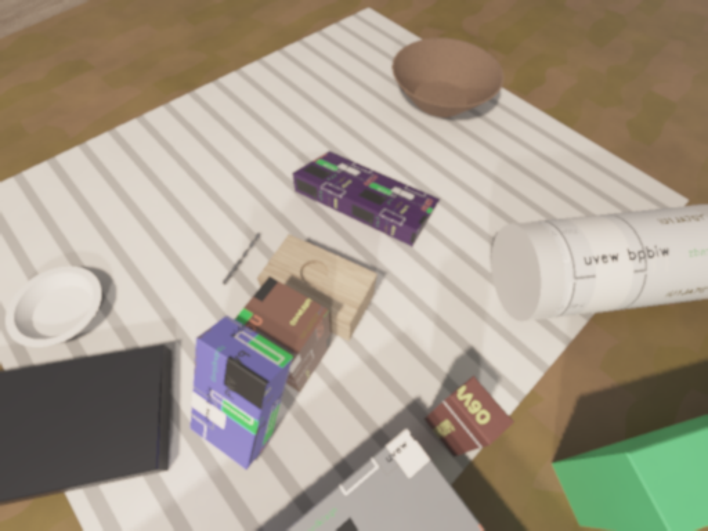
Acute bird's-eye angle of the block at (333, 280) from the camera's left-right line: 27°
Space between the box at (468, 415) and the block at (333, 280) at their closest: 69 millimeters
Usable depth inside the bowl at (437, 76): 30 millimeters
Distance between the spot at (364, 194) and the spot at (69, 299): 227 millimeters
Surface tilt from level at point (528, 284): 90°
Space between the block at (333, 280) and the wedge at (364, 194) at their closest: 53 millimeters
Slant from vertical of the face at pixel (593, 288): 37°
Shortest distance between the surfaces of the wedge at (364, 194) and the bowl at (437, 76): 74 millimeters
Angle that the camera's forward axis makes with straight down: 30°
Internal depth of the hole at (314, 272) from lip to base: 5 millimeters
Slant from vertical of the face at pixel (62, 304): 90°
